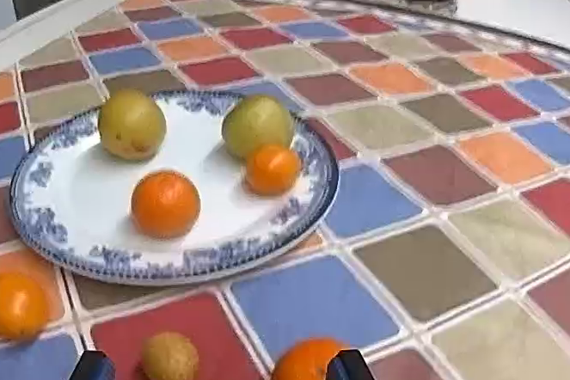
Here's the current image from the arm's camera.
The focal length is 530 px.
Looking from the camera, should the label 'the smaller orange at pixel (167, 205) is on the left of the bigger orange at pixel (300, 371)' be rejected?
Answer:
No
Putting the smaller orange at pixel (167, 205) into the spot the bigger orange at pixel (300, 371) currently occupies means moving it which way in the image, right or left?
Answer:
Right
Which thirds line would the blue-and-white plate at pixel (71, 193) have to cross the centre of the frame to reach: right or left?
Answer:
Right
